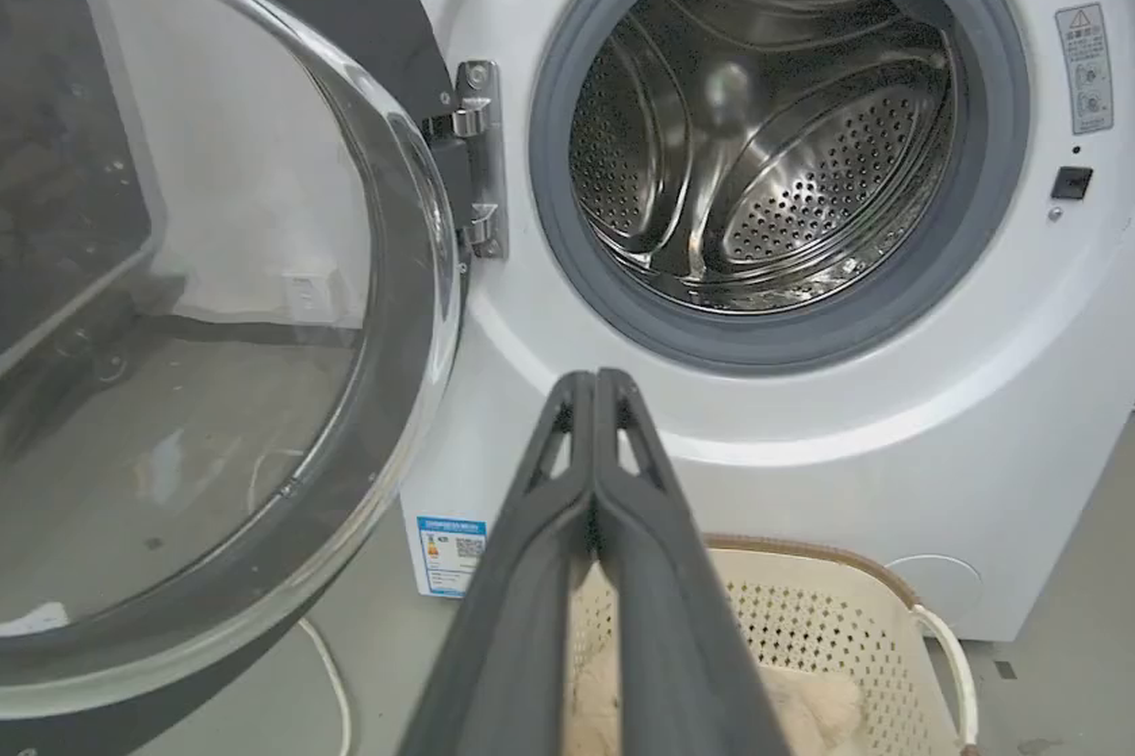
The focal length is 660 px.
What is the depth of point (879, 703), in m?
0.563
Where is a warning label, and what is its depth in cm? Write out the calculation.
Location: (1082, 19)
Edges: (1078, 7), (1097, 130)
Size in the image = sqrt((1097 - 1078)**2 + (130 - 7)**2) = 124 px
Actual size ~ 7.8 cm
Depth = focal length * actual size / size in the image = 660 * 7.8 / 124 = 41.5 cm
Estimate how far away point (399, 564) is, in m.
0.759
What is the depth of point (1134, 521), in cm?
83.1
